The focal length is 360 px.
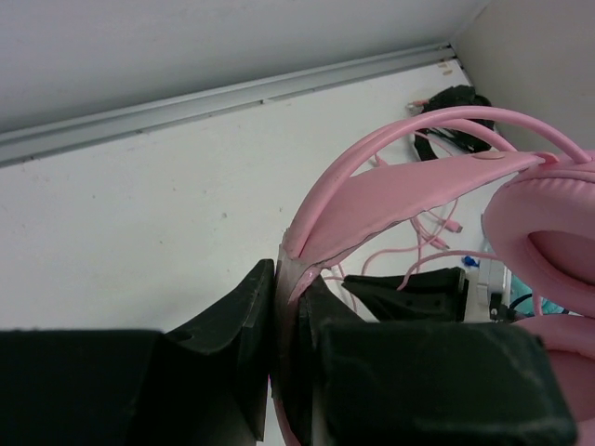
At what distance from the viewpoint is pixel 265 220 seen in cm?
56.8

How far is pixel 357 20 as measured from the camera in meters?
0.65

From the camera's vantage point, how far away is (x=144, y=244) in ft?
1.65

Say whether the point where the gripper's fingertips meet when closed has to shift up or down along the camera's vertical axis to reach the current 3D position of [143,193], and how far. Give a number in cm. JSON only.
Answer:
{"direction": "up", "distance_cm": 6.6}

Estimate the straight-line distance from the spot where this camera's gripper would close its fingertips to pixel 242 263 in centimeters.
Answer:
39.8

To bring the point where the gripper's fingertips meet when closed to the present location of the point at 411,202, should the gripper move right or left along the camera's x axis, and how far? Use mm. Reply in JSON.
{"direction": "right", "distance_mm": 44}

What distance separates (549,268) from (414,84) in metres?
0.67

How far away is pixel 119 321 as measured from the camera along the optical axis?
0.47 meters

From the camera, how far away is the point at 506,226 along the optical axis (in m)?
0.18

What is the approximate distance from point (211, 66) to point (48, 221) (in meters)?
0.34

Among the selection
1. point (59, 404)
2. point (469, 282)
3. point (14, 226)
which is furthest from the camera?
point (14, 226)

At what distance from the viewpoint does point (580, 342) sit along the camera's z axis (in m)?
0.18

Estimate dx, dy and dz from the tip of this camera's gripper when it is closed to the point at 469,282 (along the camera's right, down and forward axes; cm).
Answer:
(18.8, 4.3, 24.0)

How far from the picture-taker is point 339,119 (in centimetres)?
66.8

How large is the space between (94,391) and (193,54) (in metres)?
0.60

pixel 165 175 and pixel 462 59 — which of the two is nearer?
pixel 165 175

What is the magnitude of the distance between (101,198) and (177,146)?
0.13 meters

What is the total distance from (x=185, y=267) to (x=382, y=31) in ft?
1.91

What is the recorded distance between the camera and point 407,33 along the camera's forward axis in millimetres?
761

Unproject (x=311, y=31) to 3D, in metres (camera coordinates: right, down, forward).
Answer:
(0.020, -0.337, 0.617)

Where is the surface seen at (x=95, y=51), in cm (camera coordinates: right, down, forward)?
(-26.5, -22.9, 46.5)

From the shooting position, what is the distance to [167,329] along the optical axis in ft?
1.58

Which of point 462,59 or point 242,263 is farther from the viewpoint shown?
point 462,59

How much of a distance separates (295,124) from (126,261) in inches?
13.84

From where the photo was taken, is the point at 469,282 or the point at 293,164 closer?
the point at 469,282

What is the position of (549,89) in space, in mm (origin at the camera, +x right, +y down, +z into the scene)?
(515, -285, 740)

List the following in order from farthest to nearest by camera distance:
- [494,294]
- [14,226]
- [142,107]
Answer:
[142,107] > [14,226] > [494,294]
